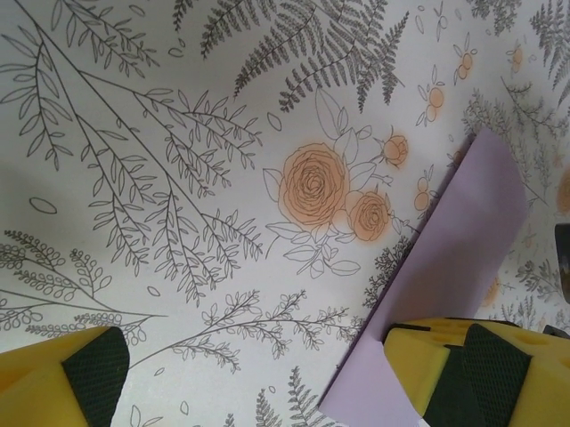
Prompt: Check whether the distance from the camera to the point at x=146, y=310 is below 10 in.
Response: yes

Prompt: Find the depth of the point at x=289, y=345. Answer in inches. Just the number.
Response: 6.7

Prompt: From where this photo was taken, how far away is the point at x=244, y=36? Answer in inches. Just the number.
Response: 5.4

